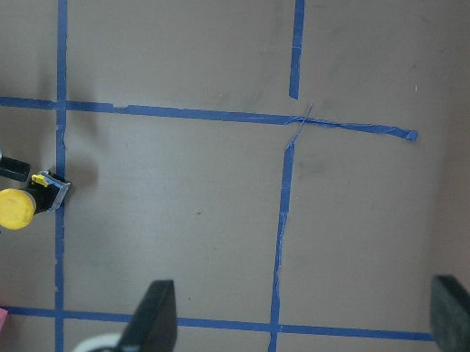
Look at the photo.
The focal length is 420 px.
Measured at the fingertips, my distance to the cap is 32.6 cm.
